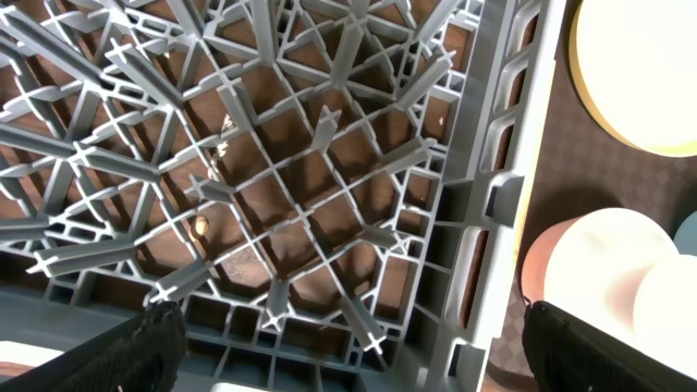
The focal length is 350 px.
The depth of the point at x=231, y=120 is 10.2 inches.
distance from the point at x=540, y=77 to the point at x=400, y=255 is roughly 5.9 inches
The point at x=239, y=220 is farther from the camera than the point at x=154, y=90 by 1.6 inches.
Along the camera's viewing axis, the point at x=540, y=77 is 7.6 inches out.
